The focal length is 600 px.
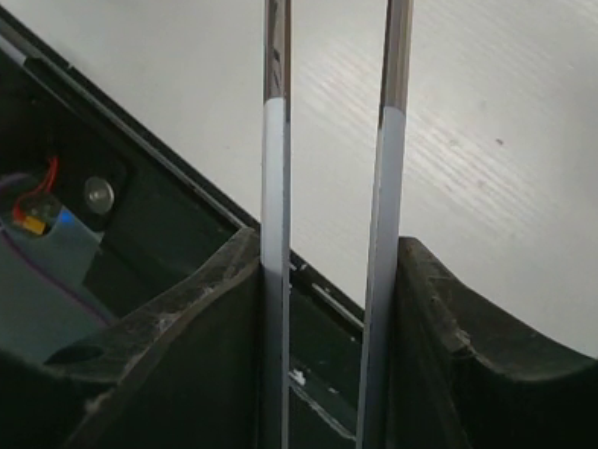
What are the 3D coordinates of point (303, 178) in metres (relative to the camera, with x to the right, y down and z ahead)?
(0.003, -0.031, 0.398)

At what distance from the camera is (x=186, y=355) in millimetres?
77

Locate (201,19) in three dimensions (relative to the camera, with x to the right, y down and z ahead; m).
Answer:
(-0.067, -0.141, 0.404)

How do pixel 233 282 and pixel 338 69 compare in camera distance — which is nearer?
pixel 233 282

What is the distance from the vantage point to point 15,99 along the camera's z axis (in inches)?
18.35

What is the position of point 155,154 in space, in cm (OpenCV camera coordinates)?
(-10.6, -5.3, 45.1)

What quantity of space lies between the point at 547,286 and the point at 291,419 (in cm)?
21.2

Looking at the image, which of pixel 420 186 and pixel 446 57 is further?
pixel 420 186

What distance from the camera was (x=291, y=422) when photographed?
1.483 feet

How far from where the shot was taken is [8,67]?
0.491 m

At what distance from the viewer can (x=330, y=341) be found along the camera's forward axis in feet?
1.380

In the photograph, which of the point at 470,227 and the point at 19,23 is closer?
the point at 470,227

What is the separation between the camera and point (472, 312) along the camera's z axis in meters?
0.087

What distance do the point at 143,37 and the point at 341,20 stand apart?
15.7 cm

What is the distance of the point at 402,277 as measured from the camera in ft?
0.338

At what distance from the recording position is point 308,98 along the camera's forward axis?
38.2 centimetres

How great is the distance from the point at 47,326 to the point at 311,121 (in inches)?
12.97

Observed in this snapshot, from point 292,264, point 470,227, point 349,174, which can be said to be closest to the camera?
point 470,227

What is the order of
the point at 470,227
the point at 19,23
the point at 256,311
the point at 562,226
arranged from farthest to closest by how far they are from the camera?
the point at 19,23 → the point at 470,227 → the point at 562,226 → the point at 256,311

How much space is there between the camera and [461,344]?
7.6cm

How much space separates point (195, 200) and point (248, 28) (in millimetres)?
131

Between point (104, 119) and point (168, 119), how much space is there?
0.192 ft

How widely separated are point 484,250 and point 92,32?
12.91 inches
